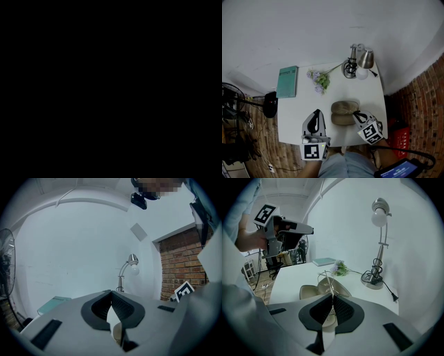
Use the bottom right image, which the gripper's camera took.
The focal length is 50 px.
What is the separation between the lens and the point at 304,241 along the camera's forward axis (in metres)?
1.113

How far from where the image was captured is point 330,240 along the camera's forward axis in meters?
0.644

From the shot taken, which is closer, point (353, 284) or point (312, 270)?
point (353, 284)

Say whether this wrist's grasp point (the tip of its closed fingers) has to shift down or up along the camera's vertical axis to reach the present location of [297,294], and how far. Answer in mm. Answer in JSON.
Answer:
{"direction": "down", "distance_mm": 68}

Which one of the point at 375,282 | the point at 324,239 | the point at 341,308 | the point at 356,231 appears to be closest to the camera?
the point at 341,308

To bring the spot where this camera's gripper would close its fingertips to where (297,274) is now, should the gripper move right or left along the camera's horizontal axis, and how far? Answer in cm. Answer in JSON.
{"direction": "left", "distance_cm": 25.5}

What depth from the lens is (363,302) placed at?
6.3cm

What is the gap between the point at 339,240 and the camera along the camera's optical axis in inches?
21.19

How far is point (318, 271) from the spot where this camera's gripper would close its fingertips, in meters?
0.322

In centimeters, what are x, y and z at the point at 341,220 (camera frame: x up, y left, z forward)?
(50.0, -8.6, 45.3)

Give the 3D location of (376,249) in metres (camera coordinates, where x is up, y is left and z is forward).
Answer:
(0.121, -0.299, 0.291)

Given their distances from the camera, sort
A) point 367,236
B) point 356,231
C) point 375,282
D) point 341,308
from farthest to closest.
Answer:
point 356,231 > point 367,236 > point 375,282 > point 341,308

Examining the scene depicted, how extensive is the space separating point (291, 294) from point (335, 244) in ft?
1.991

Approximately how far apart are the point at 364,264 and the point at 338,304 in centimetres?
39.1

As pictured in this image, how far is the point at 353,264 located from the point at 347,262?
7.1 centimetres

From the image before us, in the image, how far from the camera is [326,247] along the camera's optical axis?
74.0cm

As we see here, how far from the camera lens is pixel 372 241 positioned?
0.975ft

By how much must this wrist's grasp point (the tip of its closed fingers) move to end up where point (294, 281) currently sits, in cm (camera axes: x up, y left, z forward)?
(-3.1, 21.9, 15.6)

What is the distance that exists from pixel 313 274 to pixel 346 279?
0.752 ft

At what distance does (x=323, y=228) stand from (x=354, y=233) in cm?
58.6

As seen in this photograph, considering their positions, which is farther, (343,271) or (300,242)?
(300,242)

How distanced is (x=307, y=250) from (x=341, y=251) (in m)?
1.398

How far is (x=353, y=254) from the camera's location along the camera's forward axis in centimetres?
43.9

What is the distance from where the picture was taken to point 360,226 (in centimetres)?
33.5

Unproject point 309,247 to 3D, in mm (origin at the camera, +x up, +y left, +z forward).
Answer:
(559, 668, 1367)

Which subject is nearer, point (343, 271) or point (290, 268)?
point (343, 271)

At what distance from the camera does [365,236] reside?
0.324m
